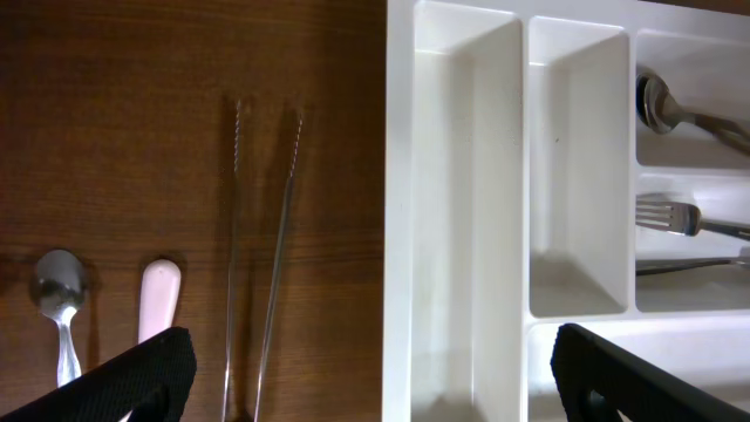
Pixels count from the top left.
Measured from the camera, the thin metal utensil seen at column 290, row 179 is 0.261 metres away.
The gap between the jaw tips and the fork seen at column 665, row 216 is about 0.315 metres.
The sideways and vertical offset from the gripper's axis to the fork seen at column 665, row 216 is 0.234 metres to the right and 0.064 metres down.
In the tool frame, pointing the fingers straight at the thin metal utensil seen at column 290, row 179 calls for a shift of 0.058 metres to the left and 0.023 metres down.
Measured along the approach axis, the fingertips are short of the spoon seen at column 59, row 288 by 0.114 metres.
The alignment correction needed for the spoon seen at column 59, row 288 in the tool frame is 0.192 metres to the left and 0.070 metres down.
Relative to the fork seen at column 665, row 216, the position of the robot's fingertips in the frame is lower.
